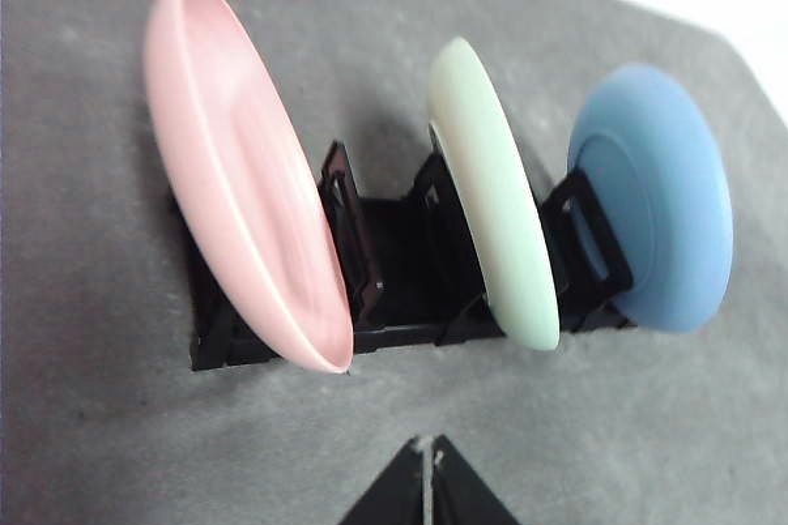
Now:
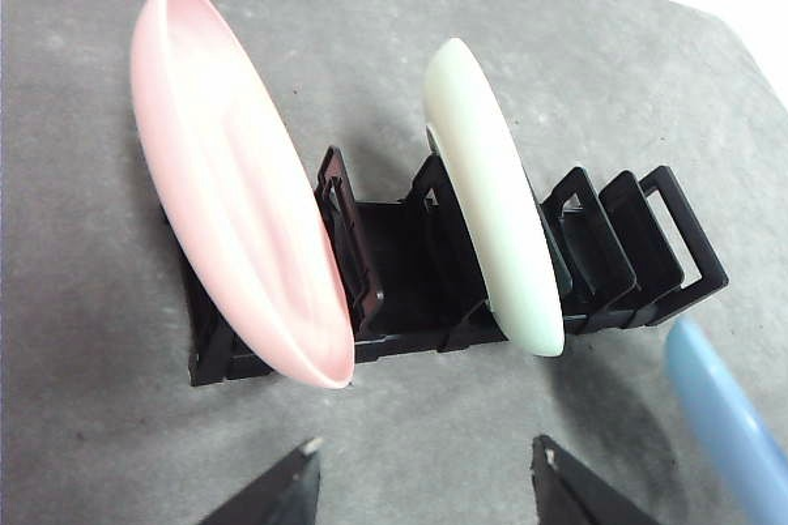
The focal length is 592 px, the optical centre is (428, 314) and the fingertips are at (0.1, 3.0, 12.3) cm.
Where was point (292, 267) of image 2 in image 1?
[294, 256]
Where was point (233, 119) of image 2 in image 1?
[241, 114]
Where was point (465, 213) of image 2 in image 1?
[466, 211]
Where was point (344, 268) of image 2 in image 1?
[344, 259]
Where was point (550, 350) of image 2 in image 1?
[548, 345]
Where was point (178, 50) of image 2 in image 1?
[193, 48]
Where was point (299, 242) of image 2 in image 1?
[302, 232]
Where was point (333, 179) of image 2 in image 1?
[337, 173]
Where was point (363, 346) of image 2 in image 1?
[362, 336]
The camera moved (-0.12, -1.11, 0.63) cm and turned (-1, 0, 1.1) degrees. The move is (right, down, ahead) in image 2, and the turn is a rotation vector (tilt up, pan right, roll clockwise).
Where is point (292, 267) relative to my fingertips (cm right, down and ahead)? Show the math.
In image 1: (294, 256)
Lens distortion: small
With the camera's turn undone = (294, 256) rotated by (1, 0, -1.1) degrees = (293, 248)
Shift in y = 248 − 267 = -19 px
Pixels from centre = 248 − 314 = -66 px
Depth = (focal length × move down − pixels from centre × move ahead) ÷ shift = (592 × (-1.11) − (-66) × 0.63) ÷ (-19) = (-657.12 − (-41.58)) ÷ (-19) = -615.54 ÷ (-19) = 32.4 cm
Right of the camera = (x − centre x) × depth ÷ focal length = (292 − 428) × 32.4 ÷ 592 = -7.4 cm
Down from the camera = (y − centre y) × depth ÷ focal length = (267 − 314) × 32.4 ÷ 592 = -2.6 cm
Offset = (right, down, depth) − fingertips = (-7.4, -2.6, 32.4) − (0.1, 3.0, 12.3) = (-7.5, -5.6, 20.1) cm
Between the fingers? no
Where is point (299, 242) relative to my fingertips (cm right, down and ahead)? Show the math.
In image 1: (302, 232)
Lens distortion: small
With the camera's turn undone = (302, 232) rotated by (1, 0, -1.1) degrees = (300, 224)
Shift in y = 224 − 242 = -18 px
Pixels from centre = 224 − 314 = -90 px
Depth = (focal length × move down − pixels from centre × move ahead) ÷ shift = (592 × (-1.11) − (-90) × 0.63) ÷ (-18) = (-657.12 − (-56.7)) ÷ (-18) = -600.42 ÷ (-18) = 33.4 cm
Right of the camera = (x − centre x) × depth ÷ focal length = (299 − 428) × 33.4 ÷ 592 = -7.3 cm
Down from the camera = (y − centre y) × depth ÷ focal length = (242 − 314) × 33.4 ÷ 592 = -4.1 cm
Offset = (right, down, depth) − fingertips = (-7.3, -4.1, 33.4) − (0.1, 3.0, 12.3) = (-7.4, -7.1, 21.1) cm
Between the fingers? no
